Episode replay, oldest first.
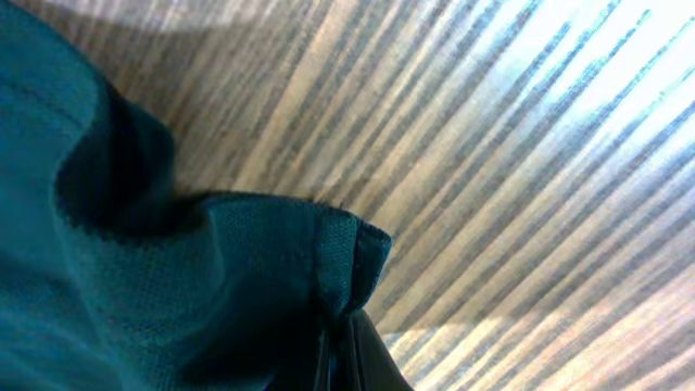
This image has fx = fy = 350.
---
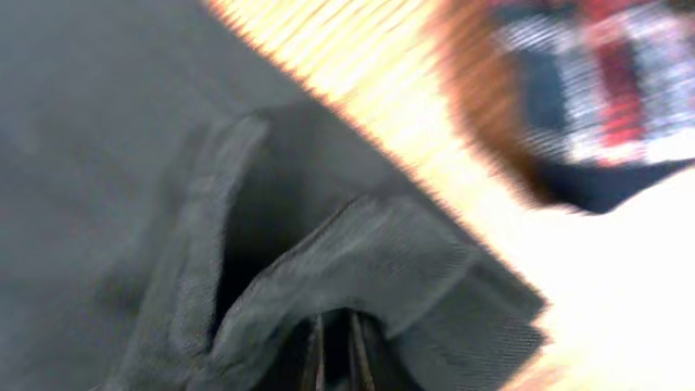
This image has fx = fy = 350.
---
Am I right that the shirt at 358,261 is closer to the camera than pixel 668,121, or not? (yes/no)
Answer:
No.
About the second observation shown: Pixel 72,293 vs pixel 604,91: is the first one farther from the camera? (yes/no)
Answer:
Yes.
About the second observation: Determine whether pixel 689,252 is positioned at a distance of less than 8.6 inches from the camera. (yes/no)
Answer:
Yes.
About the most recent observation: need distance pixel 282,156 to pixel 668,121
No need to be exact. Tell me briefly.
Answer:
Between pixel 282,156 and pixel 668,121, the distance is 4 inches.
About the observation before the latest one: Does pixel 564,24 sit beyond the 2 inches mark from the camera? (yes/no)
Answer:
Yes.
